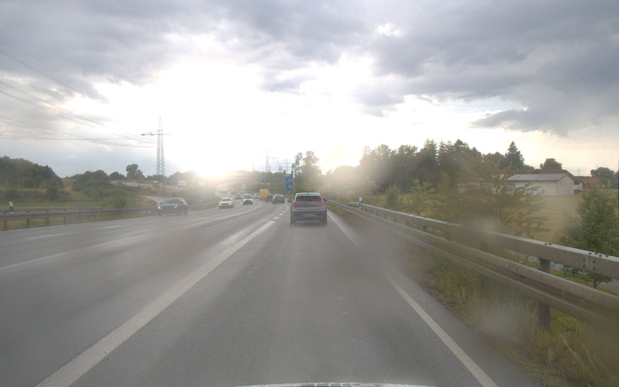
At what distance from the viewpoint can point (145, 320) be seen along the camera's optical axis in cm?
615

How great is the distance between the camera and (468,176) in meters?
32.3

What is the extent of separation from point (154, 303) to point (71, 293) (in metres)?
1.59

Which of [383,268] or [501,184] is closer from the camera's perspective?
[383,268]

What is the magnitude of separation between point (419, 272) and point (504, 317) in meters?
4.01

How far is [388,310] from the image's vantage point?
6708mm

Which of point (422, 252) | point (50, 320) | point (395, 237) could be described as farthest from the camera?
point (395, 237)

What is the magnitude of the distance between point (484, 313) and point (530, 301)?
0.60 meters

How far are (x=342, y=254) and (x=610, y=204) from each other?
1377 cm

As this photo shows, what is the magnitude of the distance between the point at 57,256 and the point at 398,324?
386 inches

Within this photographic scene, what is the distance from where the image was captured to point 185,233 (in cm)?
1991

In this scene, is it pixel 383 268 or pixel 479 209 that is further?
pixel 479 209

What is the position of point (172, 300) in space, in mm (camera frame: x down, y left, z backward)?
(1469, 1997, -7308)

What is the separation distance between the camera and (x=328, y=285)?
8414 millimetres

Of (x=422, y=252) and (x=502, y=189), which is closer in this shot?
(x=422, y=252)

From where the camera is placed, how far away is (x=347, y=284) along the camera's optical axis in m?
8.49

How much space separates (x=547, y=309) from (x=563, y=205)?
685 inches

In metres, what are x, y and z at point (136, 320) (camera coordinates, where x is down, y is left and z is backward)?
(1.46, 2.10, -6.13)

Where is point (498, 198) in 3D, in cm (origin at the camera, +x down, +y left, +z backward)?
(49, -1111, -3144)

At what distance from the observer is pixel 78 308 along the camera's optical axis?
6792 millimetres

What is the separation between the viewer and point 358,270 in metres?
10.0

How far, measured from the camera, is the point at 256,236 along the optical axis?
18330 mm

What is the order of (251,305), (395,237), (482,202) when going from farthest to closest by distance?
(482,202), (395,237), (251,305)
